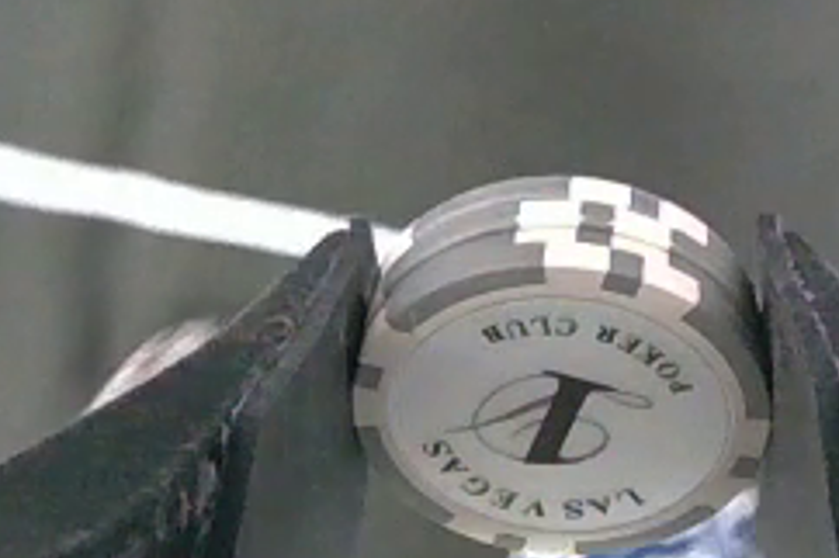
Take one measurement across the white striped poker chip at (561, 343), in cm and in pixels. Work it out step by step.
Physical size ≈ 3.8 cm
Edge pixels: (561, 181), (561, 552)
Apparent size = 552 − 181 = 371 px
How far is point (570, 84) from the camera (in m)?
0.229
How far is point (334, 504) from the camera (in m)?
0.118
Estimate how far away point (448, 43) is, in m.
0.226
